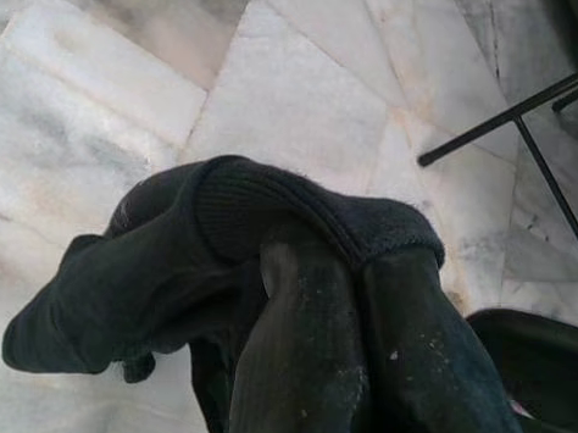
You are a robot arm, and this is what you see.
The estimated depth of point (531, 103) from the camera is 79cm.
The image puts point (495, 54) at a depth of 104cm.
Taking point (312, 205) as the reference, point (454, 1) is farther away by 96cm.
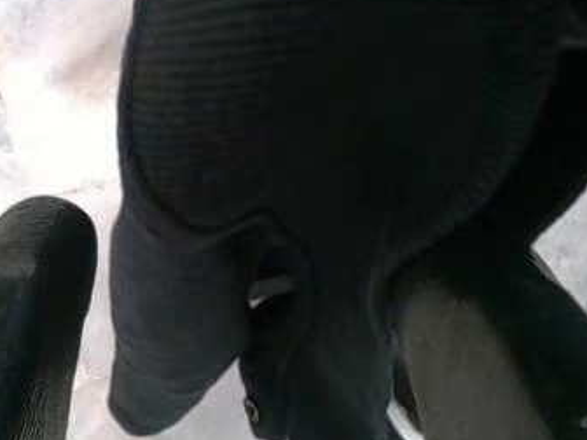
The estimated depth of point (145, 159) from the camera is 9cm.
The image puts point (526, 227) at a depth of 10cm.
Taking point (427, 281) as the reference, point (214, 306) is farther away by 3cm.
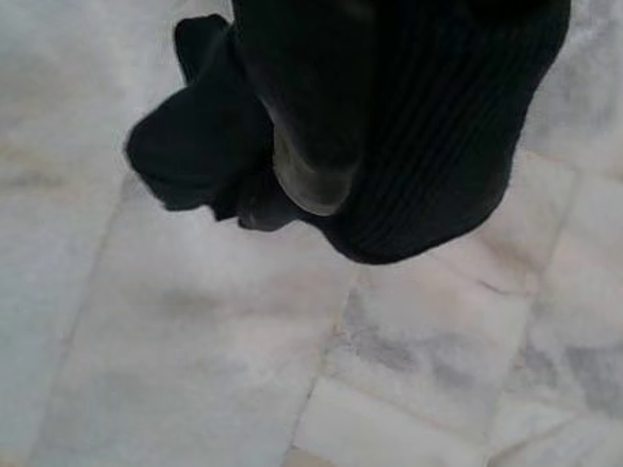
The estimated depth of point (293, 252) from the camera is 72cm.
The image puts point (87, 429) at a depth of 71cm.
